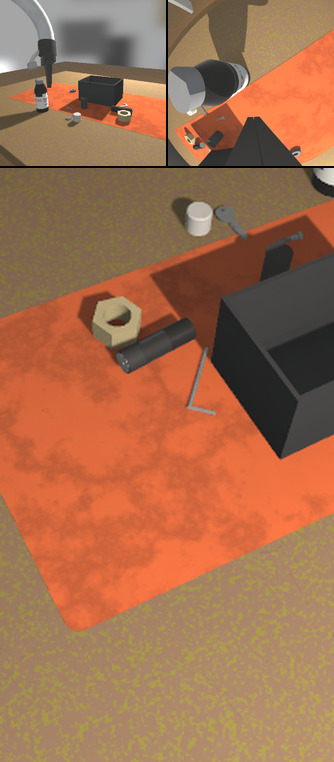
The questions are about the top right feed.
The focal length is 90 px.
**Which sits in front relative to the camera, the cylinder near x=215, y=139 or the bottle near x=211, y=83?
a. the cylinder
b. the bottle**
b. the bottle

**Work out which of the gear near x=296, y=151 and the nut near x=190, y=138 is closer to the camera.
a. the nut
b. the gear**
b. the gear

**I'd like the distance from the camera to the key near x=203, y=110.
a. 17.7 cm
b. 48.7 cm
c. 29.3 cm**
a. 17.7 cm

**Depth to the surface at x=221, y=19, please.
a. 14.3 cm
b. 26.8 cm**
a. 14.3 cm

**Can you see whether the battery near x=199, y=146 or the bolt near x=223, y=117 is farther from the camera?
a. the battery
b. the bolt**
a. the battery

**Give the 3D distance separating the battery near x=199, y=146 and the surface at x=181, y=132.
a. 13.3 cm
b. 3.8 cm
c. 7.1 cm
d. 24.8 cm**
a. 13.3 cm

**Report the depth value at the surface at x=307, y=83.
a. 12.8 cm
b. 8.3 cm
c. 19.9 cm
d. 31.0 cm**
a. 12.8 cm

